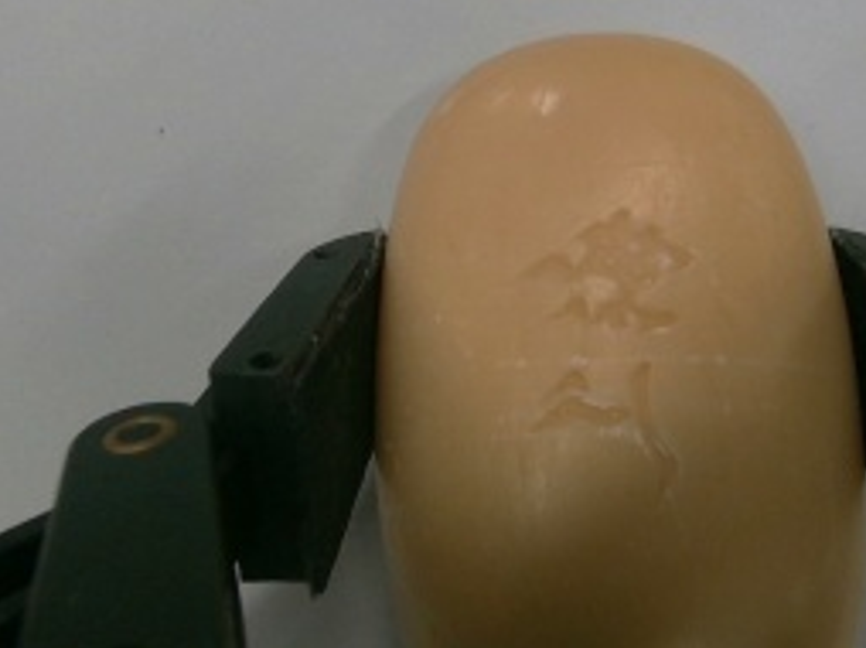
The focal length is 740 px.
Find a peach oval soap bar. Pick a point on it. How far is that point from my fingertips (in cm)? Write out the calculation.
Where the fingertips would meet: at (595, 284), depth ≈ 11.2 cm
Peach oval soap bar: at (622, 465), depth ≈ 7.0 cm
Forward = object depth - fingertip depth = 7.0 - 11.2 = -4.2 cm
Right of the fingertips ≈ -0.1 cm
Down from the fingertips ≈ 1.5 cm
Distance = √(forward² + right² + down²) = √((-4.2)² + (-0.1)² + 1.5²) = 4.5 cm
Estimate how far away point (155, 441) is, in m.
0.064
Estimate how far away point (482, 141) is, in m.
0.086
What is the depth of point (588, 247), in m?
0.078
